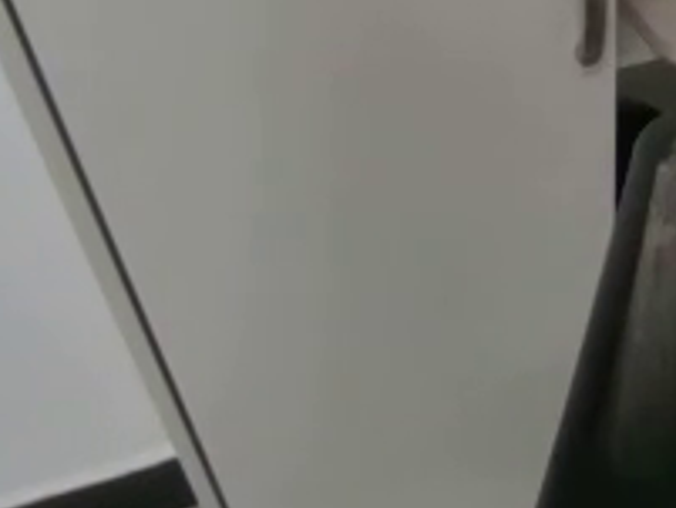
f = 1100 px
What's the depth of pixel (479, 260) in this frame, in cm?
Around 53.6 cm.
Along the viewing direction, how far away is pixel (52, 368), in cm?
Depth: 89.0 cm.
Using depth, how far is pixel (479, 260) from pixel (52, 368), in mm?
It's about 451 mm.
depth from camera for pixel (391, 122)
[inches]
Approximately 18.4 in.
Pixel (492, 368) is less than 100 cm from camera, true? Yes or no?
Yes.
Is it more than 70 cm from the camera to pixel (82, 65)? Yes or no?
No.
